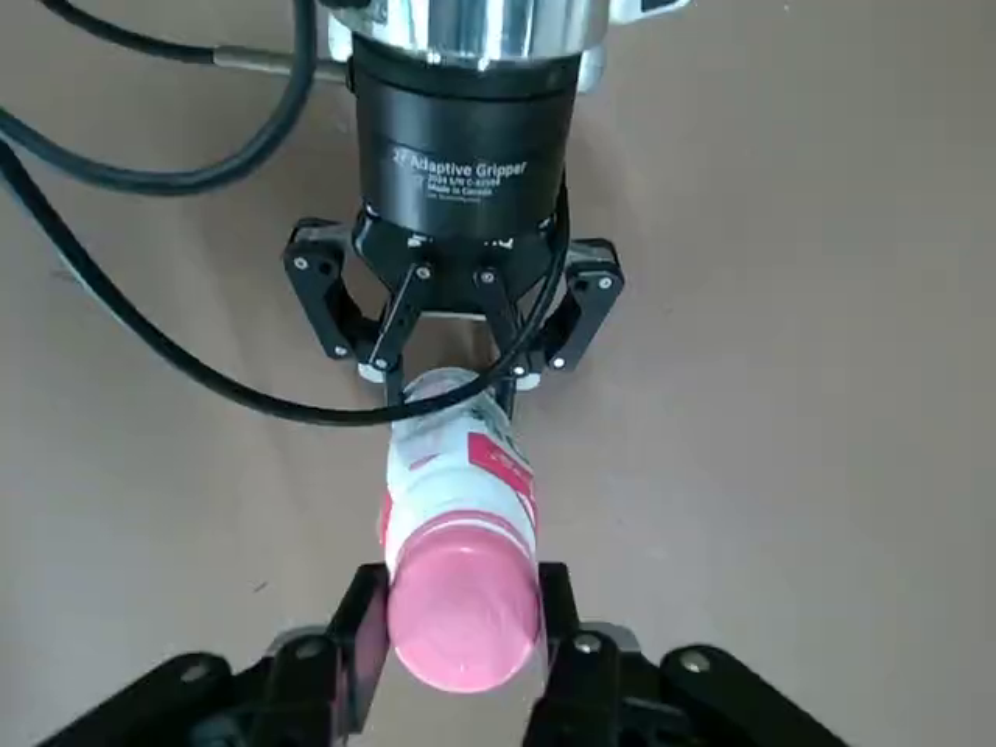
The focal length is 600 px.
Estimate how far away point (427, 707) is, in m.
0.364
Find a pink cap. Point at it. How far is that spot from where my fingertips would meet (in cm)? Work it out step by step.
Where the fingertips would meet: at (466, 587), depth ≈ 15.6 cm
Pink cap: at (466, 617), depth ≈ 14.4 cm
Ahead = object depth − fingertip depth = 14.4 − 15.6 = -1.2 cm
Right of the fingertips ≈ 0.1 cm
Down from the fingertips ≈ 0.3 cm
Straight-line distance = √(ahead² + right² + down²) = √((-1.2)² + 0.1² + 0.3²) = 1.2 cm
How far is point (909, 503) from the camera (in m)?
0.359
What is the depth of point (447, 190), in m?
0.197
